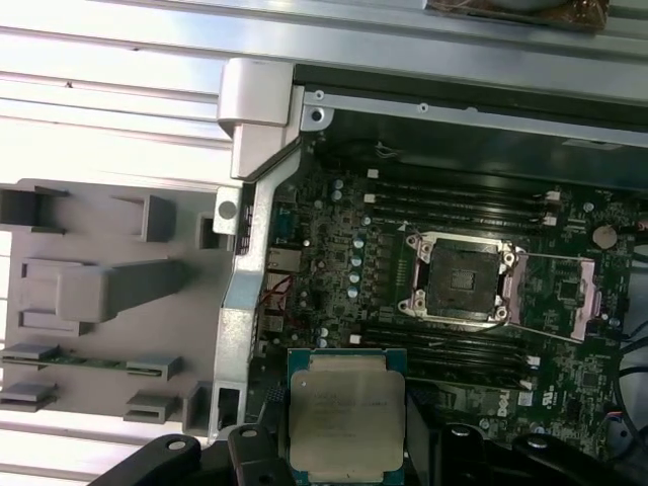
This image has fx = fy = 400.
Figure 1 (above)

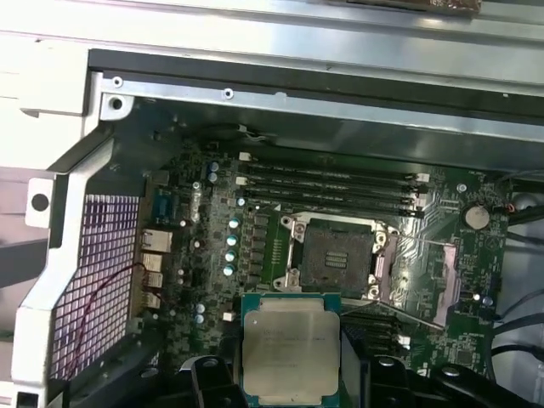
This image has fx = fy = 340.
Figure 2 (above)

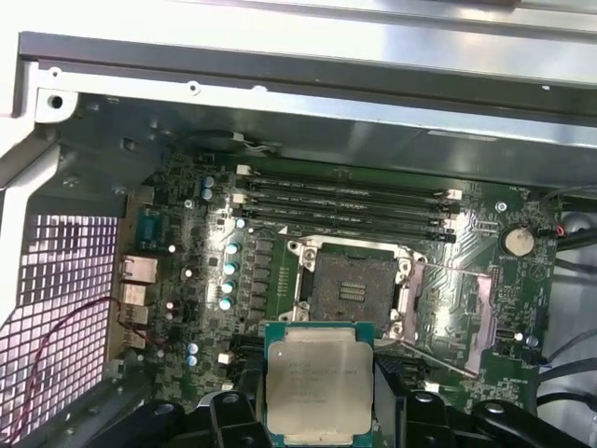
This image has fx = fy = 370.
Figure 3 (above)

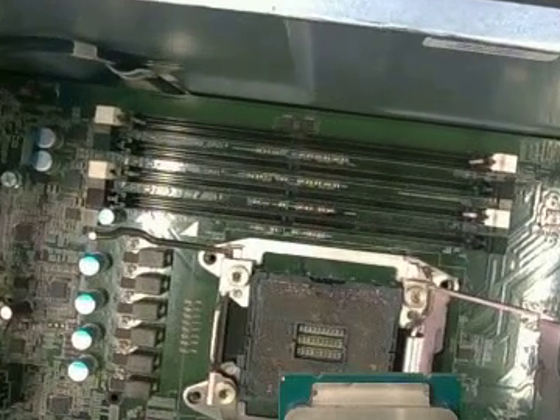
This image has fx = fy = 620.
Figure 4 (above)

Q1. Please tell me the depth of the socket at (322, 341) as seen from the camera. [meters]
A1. 0.243

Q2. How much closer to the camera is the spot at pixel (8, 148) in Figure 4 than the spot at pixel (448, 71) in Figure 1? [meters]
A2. 0.106

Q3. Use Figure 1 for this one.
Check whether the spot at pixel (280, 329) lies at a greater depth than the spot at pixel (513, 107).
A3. Yes.

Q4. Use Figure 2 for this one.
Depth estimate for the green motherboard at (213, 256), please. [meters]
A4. 0.301

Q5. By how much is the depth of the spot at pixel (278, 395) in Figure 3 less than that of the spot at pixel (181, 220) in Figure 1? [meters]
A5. 0.207

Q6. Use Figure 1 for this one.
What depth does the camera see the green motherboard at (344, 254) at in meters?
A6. 0.344

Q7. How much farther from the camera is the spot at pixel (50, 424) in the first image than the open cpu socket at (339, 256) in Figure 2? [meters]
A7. 0.075

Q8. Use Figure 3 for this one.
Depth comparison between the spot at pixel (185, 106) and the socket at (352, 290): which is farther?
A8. socket at (352, 290)

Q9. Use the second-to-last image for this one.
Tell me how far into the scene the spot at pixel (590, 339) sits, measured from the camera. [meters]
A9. 0.281

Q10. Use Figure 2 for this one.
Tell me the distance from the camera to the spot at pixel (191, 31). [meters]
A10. 0.316

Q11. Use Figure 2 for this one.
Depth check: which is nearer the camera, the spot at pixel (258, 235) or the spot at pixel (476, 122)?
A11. spot at pixel (476, 122)

